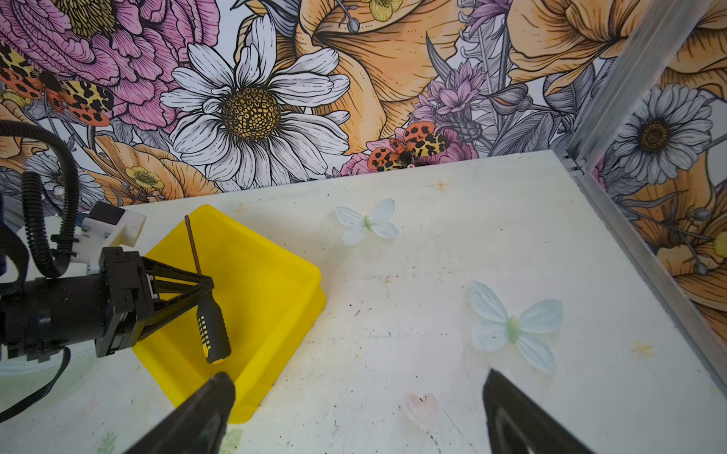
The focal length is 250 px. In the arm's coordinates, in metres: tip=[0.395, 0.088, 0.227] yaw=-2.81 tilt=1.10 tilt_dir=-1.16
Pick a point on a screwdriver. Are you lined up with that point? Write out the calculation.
Screwdriver: pixel (210, 322)
Going straight down, the gripper lands at: (387, 418)
Offset right in the image ≈ -0.190 m
Offset up in the image ≈ 0.085 m
Image right, in the arm's axes = (cos(yaw), sin(yaw)) = (cos(-2.81), sin(-2.81)) = (-0.946, -0.326)
Image up, in the arm's axes = (-sin(yaw), cos(yaw)) = (0.326, -0.946)
Move = offset right × image right + offset up × image up = -0.190 × (-0.946, -0.326) + 0.085 × (0.326, -0.946) = (0.207, -0.018) m
New position = tip + move = (0.395, 0.088) + (0.207, -0.018) = (0.602, 0.070) m
Distance to move = √(0.207² + (-0.018)²) = 0.208 m
Lined up (within 0.02 m)? 0.208 ≥ 0.02, so no
